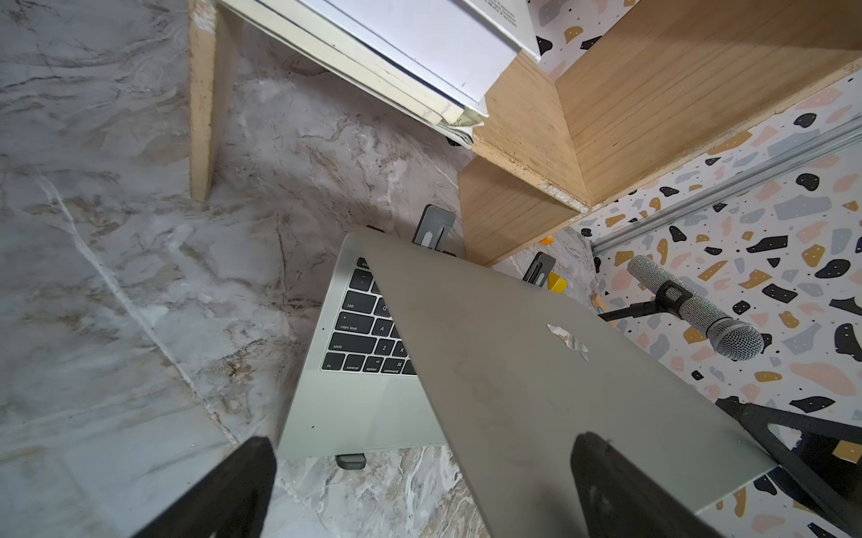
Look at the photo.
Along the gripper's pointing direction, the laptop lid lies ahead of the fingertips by 4.4 cm.
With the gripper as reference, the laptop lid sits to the right.
